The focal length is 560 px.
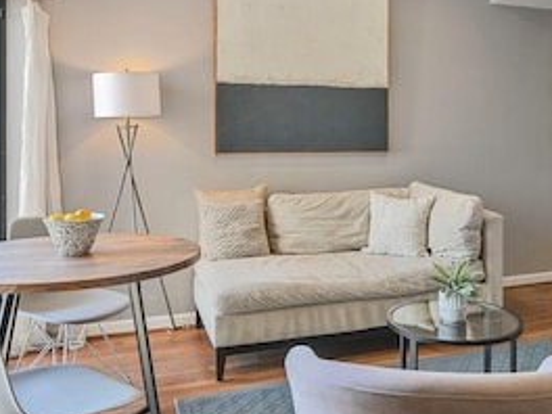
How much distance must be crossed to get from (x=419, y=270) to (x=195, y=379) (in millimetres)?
1453

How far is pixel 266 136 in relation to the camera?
422 cm

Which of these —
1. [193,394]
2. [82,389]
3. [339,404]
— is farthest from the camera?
[193,394]

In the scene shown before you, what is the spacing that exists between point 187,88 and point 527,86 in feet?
9.75

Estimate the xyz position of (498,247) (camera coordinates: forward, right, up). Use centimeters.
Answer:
(378, 155, -27)

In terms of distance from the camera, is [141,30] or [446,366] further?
[141,30]

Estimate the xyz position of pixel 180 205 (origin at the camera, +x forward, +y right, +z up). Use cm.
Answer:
(414, -64, 3)

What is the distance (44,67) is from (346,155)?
7.16 feet

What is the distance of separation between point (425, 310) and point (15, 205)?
2708mm

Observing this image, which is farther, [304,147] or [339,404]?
[304,147]

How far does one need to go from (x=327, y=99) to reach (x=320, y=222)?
3.18ft

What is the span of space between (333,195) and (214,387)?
1.62 meters

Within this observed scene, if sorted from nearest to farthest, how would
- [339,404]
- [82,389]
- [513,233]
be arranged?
1. [339,404]
2. [82,389]
3. [513,233]

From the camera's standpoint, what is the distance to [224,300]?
129 inches

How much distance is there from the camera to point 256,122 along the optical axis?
4189mm

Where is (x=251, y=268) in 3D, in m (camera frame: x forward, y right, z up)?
(3.56, -0.12, -0.35)

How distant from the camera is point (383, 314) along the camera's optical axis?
139 inches

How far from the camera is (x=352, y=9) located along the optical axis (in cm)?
423

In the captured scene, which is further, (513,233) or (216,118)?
(513,233)

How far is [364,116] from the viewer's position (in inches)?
173

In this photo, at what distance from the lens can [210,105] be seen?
13.5 ft

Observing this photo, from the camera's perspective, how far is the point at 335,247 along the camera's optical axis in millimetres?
4063

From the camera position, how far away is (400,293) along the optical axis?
3515 millimetres
